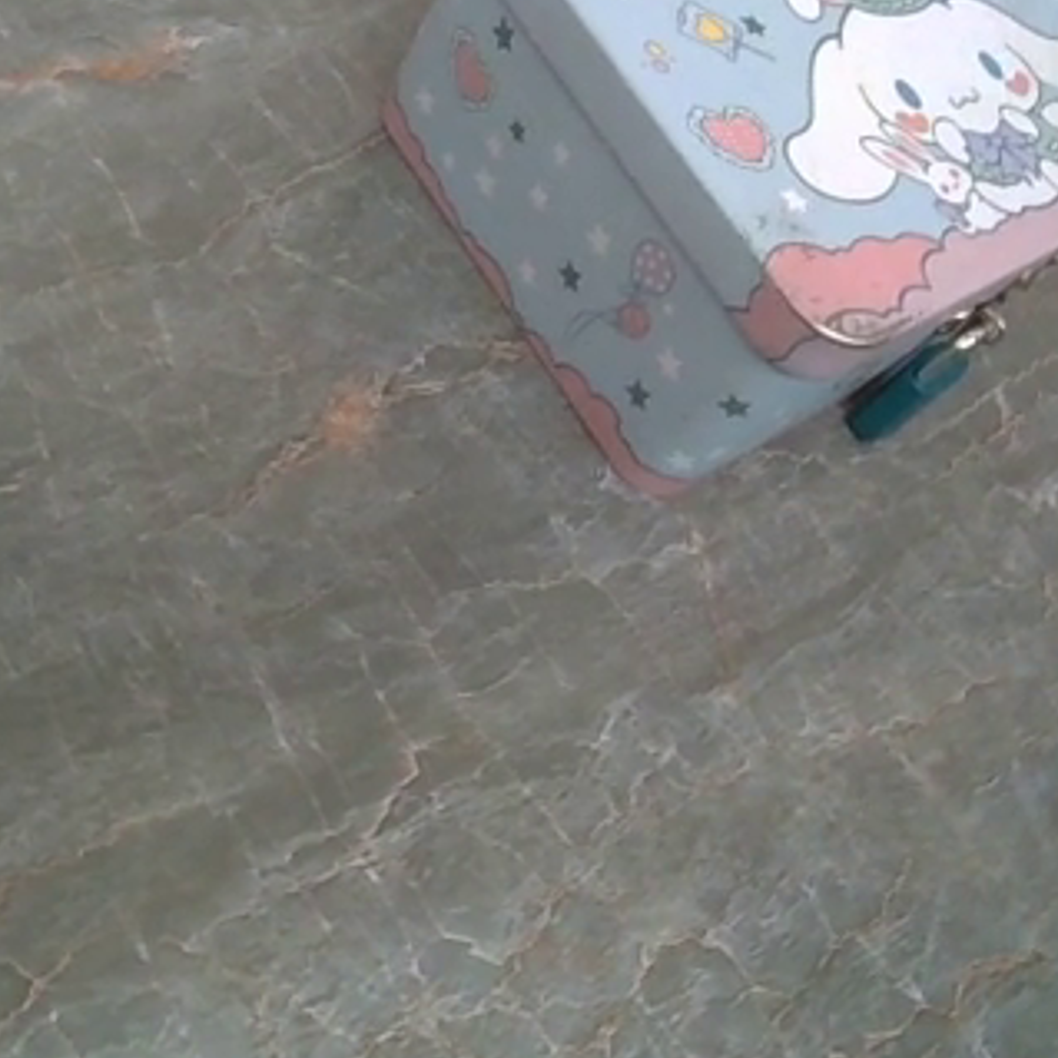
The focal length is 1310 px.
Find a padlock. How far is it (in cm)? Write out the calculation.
Pixel: (900, 396)
Opposite edges: (853, 430), (1000, 317)
Size in pixels = √((1000 - 853)² + (430 - 317)²) = 185 px
Real size ≈ 4.6 cm
Depth = focal length · real size / size in pixels = 1310 · 4.6 / 185 = 32.6 cm
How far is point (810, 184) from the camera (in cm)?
26.0
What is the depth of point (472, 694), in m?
0.261
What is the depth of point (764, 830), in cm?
27.3
